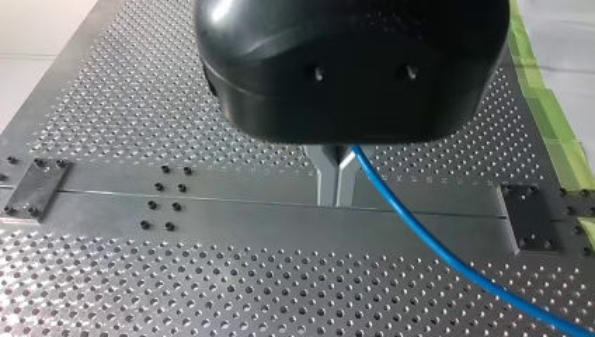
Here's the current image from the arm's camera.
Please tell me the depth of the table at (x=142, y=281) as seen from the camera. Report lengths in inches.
18.7
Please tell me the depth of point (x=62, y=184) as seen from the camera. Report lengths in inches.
22.0
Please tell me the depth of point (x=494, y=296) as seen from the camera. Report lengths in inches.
18.5
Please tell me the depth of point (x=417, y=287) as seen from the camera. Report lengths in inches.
18.7
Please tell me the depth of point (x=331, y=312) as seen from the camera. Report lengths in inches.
17.9
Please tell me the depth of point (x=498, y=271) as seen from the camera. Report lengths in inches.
19.2
